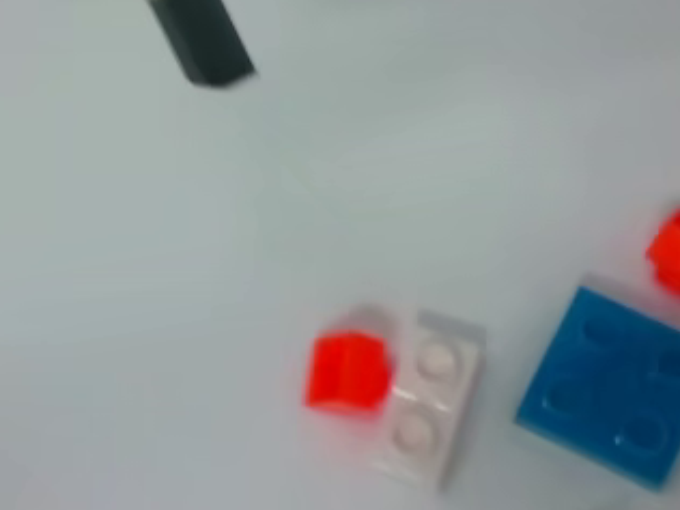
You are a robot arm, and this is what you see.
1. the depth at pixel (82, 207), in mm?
311
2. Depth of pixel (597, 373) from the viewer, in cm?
27.6
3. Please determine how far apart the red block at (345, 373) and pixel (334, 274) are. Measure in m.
0.028
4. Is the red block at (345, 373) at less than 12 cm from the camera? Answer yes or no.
No
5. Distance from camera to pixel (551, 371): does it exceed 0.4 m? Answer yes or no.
No
